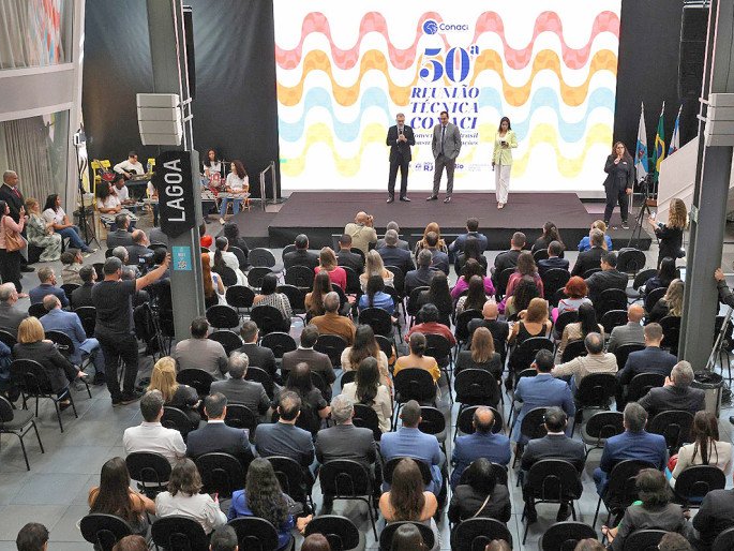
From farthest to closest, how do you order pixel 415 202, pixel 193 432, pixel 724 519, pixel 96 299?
1. pixel 415 202
2. pixel 96 299
3. pixel 193 432
4. pixel 724 519

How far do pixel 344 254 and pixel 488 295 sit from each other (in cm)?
209

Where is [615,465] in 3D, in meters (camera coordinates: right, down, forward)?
(1.89, 1.45, 7.10)

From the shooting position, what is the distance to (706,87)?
9134 mm

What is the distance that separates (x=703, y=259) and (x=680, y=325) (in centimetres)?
76

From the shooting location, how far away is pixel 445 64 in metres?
19.4

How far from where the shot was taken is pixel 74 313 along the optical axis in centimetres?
1046

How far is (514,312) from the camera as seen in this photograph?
35.0 feet

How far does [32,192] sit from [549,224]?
406 inches

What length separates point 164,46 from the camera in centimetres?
967

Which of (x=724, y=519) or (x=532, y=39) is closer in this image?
(x=724, y=519)

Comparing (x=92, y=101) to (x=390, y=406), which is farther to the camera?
(x=92, y=101)

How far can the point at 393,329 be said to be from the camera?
1253cm

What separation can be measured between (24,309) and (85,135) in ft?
24.7

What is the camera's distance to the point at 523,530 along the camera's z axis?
7.72 meters

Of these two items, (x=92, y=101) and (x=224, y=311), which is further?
(x=92, y=101)

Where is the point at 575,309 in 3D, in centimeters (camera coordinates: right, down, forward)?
(227, 37, 1014)

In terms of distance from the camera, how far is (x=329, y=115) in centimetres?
2005

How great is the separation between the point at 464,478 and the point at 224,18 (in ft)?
50.0

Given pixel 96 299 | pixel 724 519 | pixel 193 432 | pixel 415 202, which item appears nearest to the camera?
pixel 724 519

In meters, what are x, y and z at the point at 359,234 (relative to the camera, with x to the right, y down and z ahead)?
(-0.11, -0.60, 13.60)

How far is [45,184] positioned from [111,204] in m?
2.01

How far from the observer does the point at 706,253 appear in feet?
31.1
